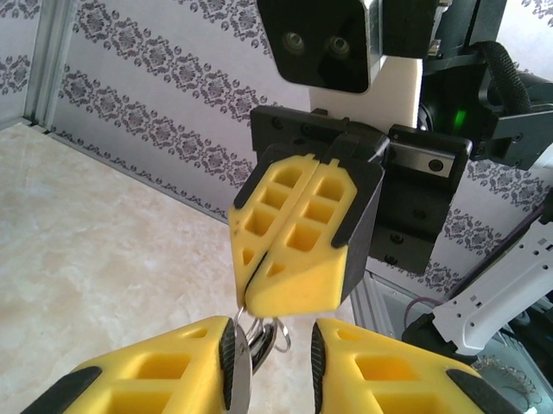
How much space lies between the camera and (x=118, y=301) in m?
0.426

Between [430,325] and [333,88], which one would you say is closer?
[333,88]

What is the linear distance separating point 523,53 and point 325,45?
25.70 inches

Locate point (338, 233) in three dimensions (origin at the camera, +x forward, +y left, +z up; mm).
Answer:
(121, -24, -8)

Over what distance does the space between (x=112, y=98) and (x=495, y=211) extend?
0.832 meters

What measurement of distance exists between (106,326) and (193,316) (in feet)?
0.369

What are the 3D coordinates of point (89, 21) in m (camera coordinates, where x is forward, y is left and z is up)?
(0.603, 0.325, 0.338)

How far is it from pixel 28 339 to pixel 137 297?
12.6cm

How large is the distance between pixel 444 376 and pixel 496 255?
869mm

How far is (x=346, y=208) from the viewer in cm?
12.7

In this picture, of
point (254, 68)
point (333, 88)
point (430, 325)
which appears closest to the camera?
point (333, 88)

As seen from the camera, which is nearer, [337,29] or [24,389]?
[337,29]

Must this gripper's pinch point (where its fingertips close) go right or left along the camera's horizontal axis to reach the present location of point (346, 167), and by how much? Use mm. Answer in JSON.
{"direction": "right", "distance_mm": 30}

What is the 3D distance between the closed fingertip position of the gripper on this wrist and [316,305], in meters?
0.039

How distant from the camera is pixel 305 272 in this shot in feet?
0.384

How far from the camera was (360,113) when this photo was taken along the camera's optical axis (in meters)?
0.161

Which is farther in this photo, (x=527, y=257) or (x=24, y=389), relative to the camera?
(x=527, y=257)

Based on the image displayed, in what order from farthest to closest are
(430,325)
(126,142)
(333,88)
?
(126,142) → (430,325) → (333,88)

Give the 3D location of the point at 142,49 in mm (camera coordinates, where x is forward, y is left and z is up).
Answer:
(619, 236, 295)

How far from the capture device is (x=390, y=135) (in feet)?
0.510

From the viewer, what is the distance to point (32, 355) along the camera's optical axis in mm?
332

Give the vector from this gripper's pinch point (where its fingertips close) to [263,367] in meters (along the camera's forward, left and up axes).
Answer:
(0.362, 0.011, -0.179)

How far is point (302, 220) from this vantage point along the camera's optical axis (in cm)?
12.8

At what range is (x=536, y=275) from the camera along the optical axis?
400 mm

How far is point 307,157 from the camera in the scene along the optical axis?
0.146 metres

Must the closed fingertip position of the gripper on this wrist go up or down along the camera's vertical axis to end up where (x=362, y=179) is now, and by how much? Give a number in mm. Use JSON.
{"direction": "up", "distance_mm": 46}

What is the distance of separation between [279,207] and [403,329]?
67.5 cm
